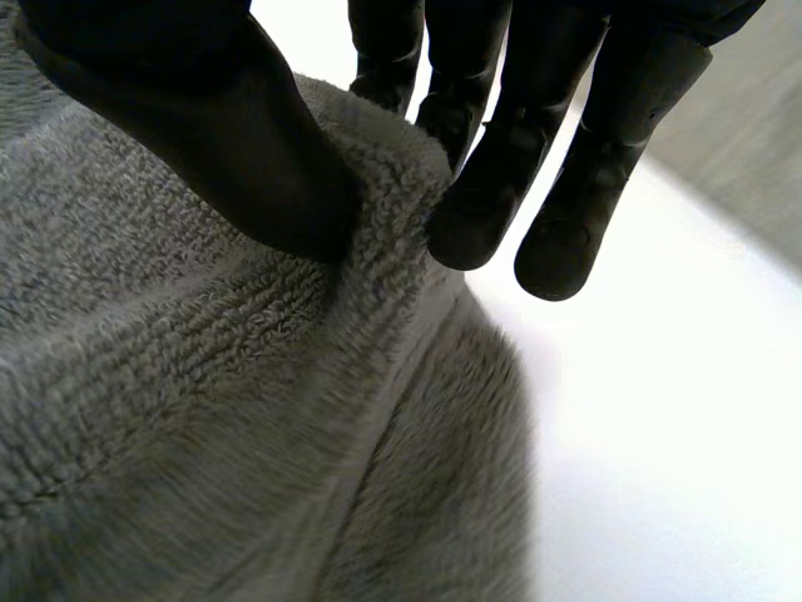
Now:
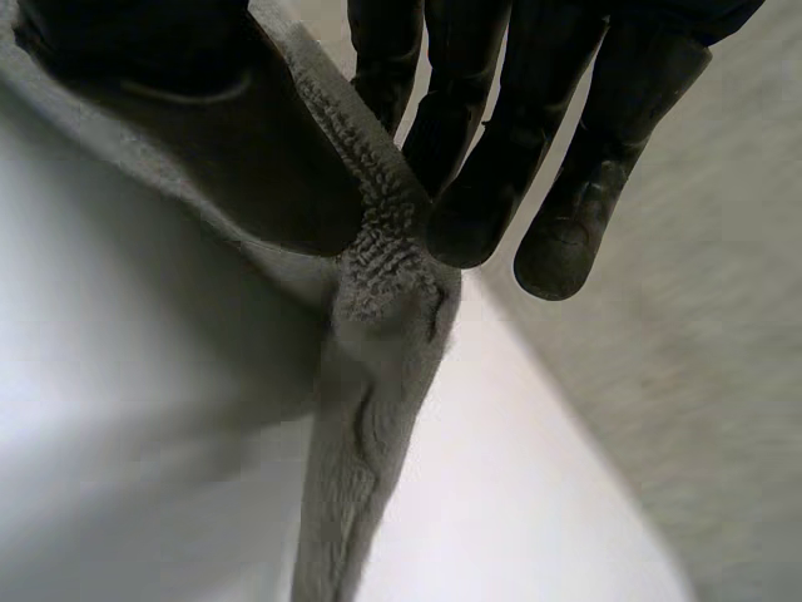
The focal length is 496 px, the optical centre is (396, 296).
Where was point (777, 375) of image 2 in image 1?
out of view
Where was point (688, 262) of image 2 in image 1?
out of view
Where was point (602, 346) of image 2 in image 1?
out of view
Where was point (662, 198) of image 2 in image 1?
out of view
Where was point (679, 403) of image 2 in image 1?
out of view
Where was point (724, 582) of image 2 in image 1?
out of view
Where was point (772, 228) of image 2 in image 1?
out of view
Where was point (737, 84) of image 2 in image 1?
out of view
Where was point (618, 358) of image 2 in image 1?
out of view
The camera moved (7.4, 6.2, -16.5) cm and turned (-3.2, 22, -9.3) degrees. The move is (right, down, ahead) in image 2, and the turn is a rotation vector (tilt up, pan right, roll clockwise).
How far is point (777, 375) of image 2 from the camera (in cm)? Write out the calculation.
Same point in image 1: out of view, so can't triangulate
Estimated depth ≈ 55.2 cm
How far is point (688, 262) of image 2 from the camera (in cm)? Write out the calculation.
Same point in image 1: out of view, so can't triangulate
Estimated depth ≈ 58.7 cm
